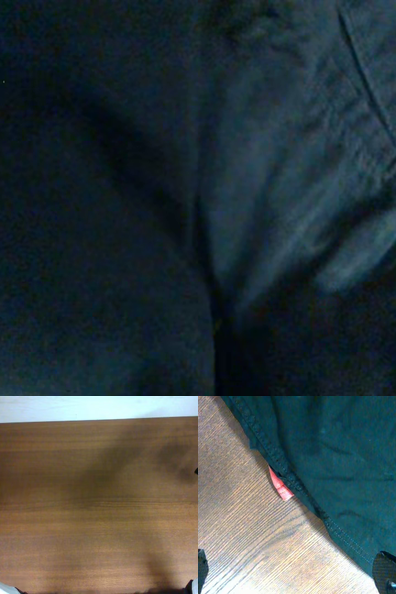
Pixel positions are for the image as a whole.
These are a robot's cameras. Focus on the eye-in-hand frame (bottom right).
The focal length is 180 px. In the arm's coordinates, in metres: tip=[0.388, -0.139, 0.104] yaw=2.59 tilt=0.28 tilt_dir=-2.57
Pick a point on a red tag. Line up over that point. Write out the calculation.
Red tag: pixel (281, 486)
Going straight down, the gripper lands at: (278, 507)
Gap right in the image ≈ 0.002 m
Gap up in the image ≈ 0.025 m
Image right, in the arm's axes = (cos(yaw), sin(yaw)) = (cos(2.59), sin(2.59)) = (-0.852, 0.524)
Image up, in the arm's axes = (-sin(yaw), cos(yaw)) = (-0.524, -0.852)
Move = gap right * image right + gap up * image up = 0.002 * (-0.852, 0.524) + 0.025 * (-0.524, -0.852) = (-0.015, -0.020) m
Goal = tip + move = (0.388, -0.139) + (-0.015, -0.020) = (0.373, -0.159) m
Length of the move = sqrt((-0.015)^2 + (-0.020)^2) = 0.025 m
Lined up before the move (within 0.02 m)? 0.025 >= 0.02, so no
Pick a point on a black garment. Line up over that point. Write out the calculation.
Black garment: pixel (379, 462)
Going straight down, the gripper lands at: (278, 507)
Gap right in the image ≈ 0.118 m
Gap up in the image ≈ 0.053 m
Image right, in the arm's axes = (cos(yaw), sin(yaw)) = (cos(2.59), sin(2.59)) = (-0.852, 0.524)
Image up, in the arm's axes = (-sin(yaw), cos(yaw)) = (-0.524, -0.852)
Move = gap right * image right + gap up * image up = 0.118 * (-0.852, 0.524) + 0.053 * (-0.524, -0.852) = (-0.128, 0.017) m
Goal = tip + move = (0.388, -0.139) + (-0.128, 0.017) = (0.260, -0.122) m
Length of the move = sqrt((-0.128)^2 + 0.017^2) = 0.129 m
Lined up before the move (within 0.02 m)? 0.129 >= 0.02, so no
